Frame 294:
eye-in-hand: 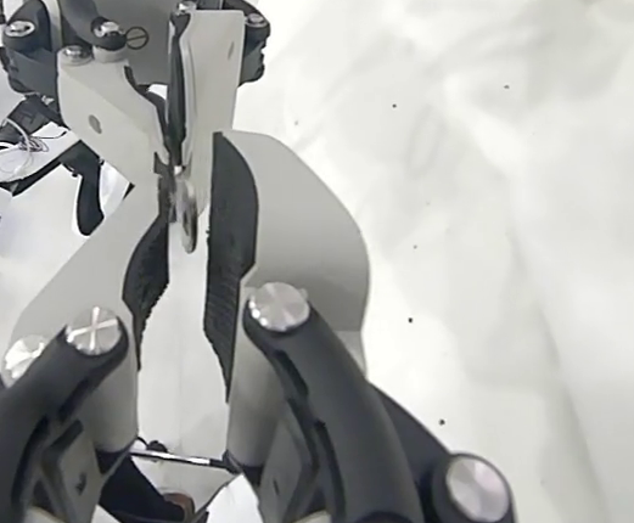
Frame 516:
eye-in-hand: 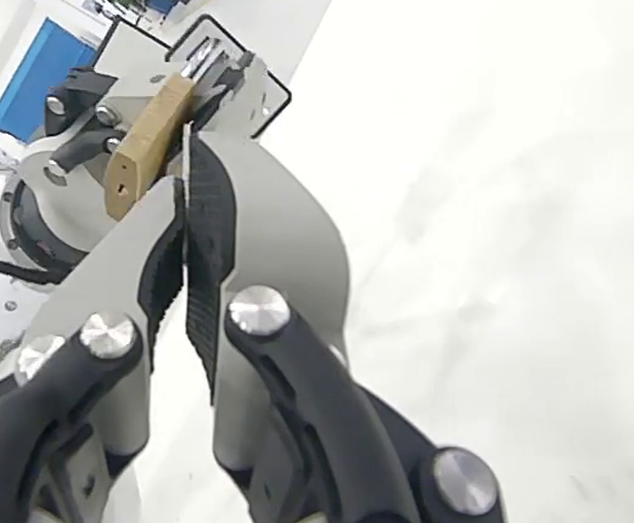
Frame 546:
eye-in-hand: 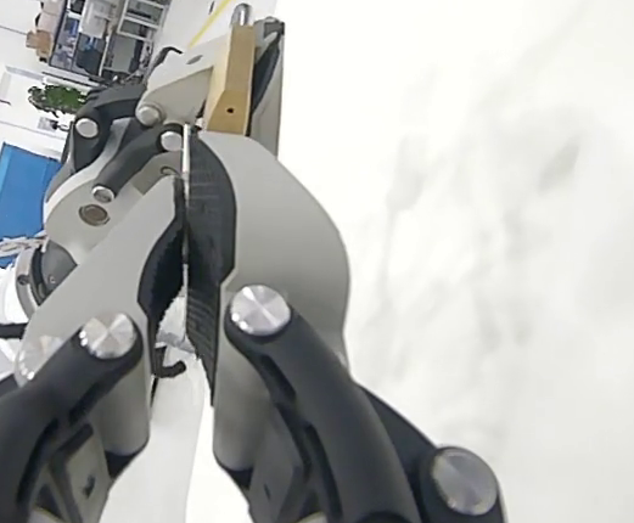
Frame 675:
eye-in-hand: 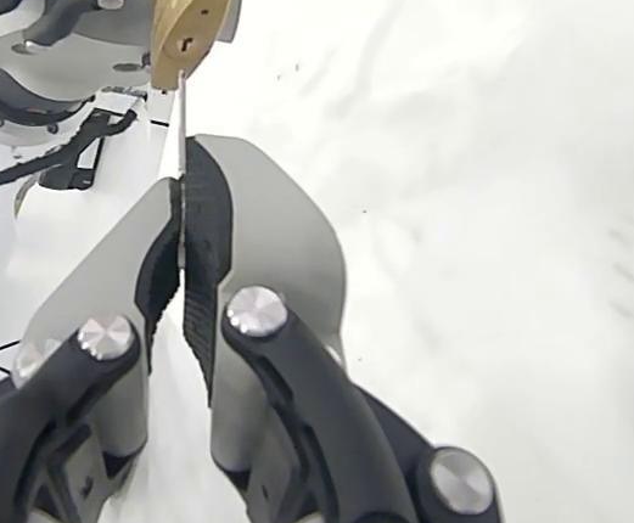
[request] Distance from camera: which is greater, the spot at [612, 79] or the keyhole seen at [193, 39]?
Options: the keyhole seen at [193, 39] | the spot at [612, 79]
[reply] the spot at [612, 79]
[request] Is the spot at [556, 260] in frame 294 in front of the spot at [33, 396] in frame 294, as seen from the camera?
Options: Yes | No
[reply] No
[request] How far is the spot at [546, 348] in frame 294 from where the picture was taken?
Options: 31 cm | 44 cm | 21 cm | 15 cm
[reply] 21 cm
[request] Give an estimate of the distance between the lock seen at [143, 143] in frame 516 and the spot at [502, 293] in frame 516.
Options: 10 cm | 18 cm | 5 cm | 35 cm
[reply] 18 cm
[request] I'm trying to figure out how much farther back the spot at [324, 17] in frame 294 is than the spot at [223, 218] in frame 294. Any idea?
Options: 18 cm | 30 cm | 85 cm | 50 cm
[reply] 30 cm
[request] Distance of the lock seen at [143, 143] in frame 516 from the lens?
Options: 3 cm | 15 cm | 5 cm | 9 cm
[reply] 15 cm
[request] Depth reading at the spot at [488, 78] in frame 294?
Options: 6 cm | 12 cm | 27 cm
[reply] 27 cm
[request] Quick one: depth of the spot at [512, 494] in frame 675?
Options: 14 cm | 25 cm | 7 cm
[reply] 25 cm
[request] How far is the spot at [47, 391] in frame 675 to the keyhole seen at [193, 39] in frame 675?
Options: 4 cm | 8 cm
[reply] 8 cm
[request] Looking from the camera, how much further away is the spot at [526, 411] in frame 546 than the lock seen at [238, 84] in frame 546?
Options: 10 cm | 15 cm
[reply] 10 cm
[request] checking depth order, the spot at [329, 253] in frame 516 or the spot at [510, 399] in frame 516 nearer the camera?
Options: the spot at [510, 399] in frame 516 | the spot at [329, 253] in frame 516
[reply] the spot at [329, 253] in frame 516
